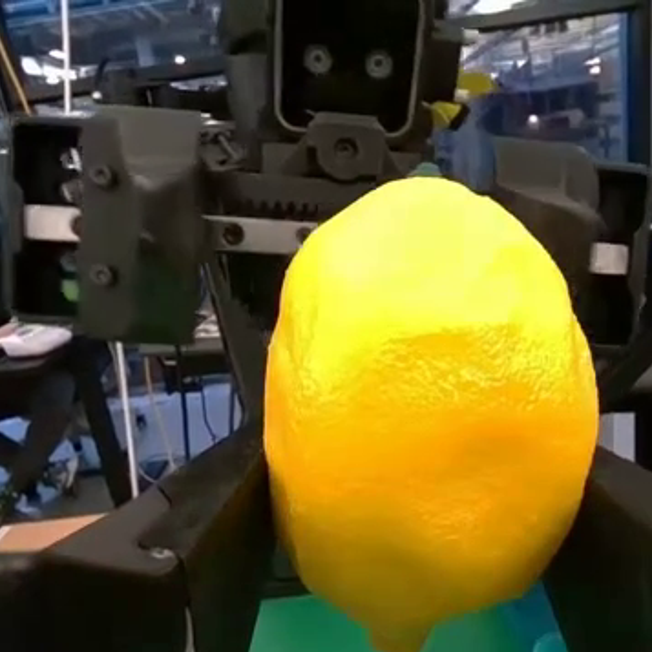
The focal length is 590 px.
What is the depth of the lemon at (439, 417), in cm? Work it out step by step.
Physical span ≈ 4.6 cm
Edges: (265, 417), (596, 417)
Span in pixels = 596 − 265 = 331 px
Depth = focal length × physical span / span in pixels = 590 × 4.6 / 331 = 8.2 cm
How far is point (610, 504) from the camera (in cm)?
7.5
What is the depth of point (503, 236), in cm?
8.4
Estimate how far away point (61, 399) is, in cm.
250.2
